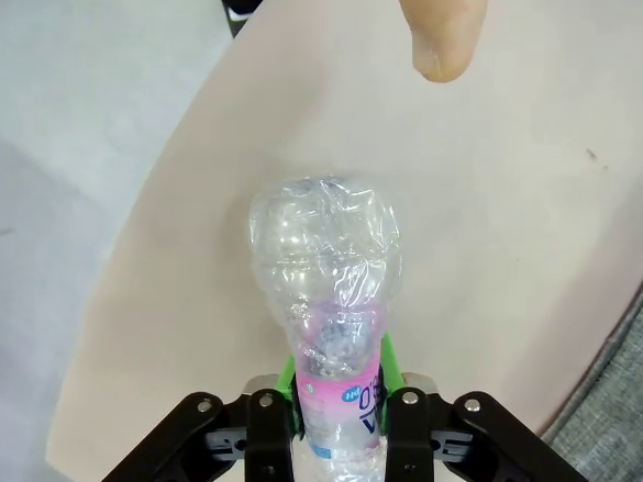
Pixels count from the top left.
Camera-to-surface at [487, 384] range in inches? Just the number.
7.7
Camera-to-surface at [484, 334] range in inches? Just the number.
7.3
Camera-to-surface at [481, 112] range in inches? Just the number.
6.3
